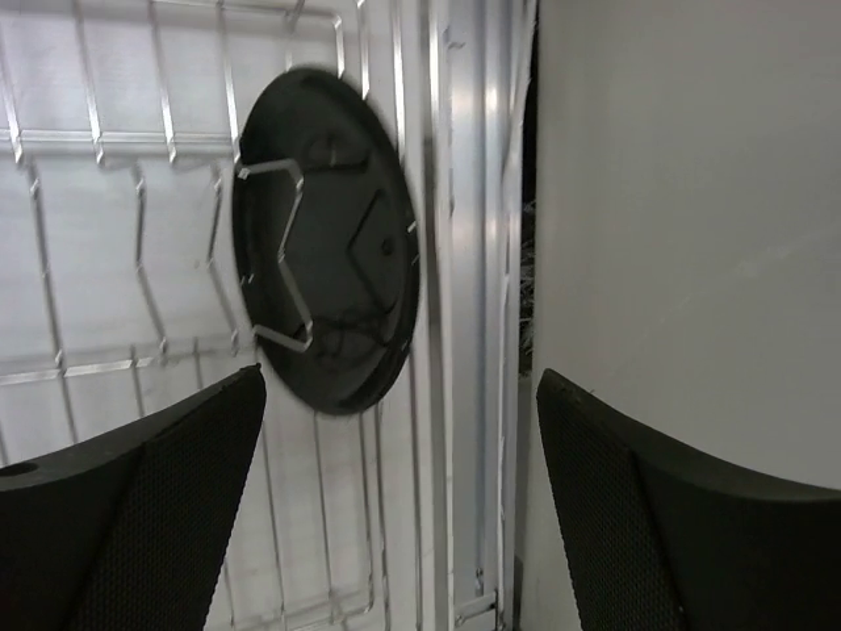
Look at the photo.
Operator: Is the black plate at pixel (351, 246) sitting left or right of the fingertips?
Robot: Going by the photo, left.
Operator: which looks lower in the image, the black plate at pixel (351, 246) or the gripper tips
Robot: In the image, the gripper tips appear lower than the black plate at pixel (351, 246).
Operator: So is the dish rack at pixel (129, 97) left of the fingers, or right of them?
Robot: Left for the dish rack at pixel (129, 97).
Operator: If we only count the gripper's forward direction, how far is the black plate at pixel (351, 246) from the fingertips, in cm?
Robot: About 7.4 centimetres along the axis.
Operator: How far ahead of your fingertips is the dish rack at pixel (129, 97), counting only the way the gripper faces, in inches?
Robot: About 6.4 inches along the axis.
